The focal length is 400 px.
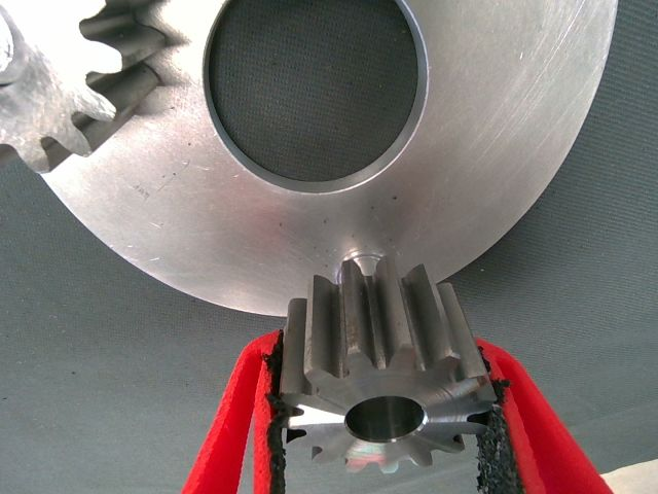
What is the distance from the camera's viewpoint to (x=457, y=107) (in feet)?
0.320

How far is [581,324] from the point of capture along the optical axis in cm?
15.4

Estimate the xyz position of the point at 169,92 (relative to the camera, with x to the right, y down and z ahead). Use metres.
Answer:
(-0.037, -0.035, 0.088)

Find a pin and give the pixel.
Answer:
(360, 254)

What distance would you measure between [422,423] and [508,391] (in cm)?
1.8

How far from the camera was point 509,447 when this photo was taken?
2.71 inches

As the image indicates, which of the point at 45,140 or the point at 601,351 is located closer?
the point at 45,140

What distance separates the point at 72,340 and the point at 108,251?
1.61 inches

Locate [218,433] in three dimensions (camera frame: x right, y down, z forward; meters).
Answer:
(-0.020, 0.031, 0.067)

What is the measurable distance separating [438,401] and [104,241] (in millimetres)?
93

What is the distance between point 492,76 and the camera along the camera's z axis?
0.094m

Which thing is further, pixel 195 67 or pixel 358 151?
pixel 358 151

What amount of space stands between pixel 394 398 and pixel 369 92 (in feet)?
0.235

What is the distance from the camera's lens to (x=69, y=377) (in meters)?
0.139

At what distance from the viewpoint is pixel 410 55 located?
0.094 m

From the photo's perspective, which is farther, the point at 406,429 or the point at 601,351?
the point at 601,351

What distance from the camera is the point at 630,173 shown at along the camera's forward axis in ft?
0.390

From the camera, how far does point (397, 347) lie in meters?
0.068
